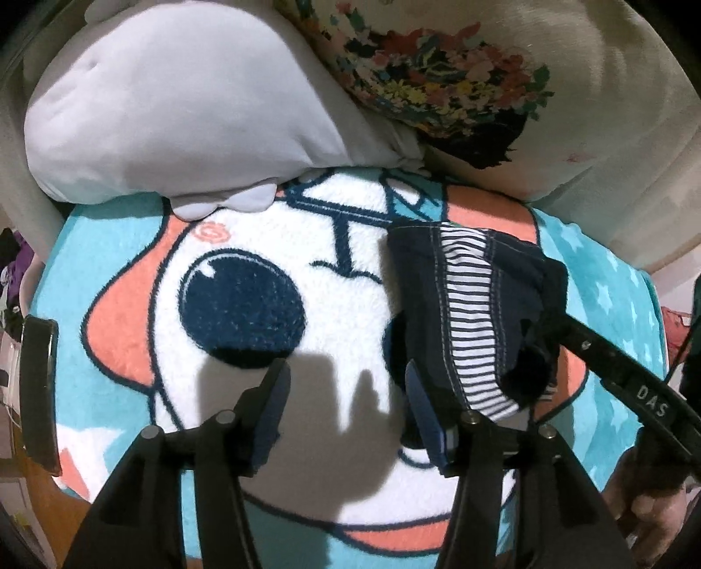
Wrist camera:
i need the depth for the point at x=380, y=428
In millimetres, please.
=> 171 millimeters
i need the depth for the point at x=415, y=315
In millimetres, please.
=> 171 millimeters
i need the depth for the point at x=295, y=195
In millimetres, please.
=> 235 millimeters
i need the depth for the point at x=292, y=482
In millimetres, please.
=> 147 millimeters
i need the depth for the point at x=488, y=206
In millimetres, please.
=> 267 millimeters
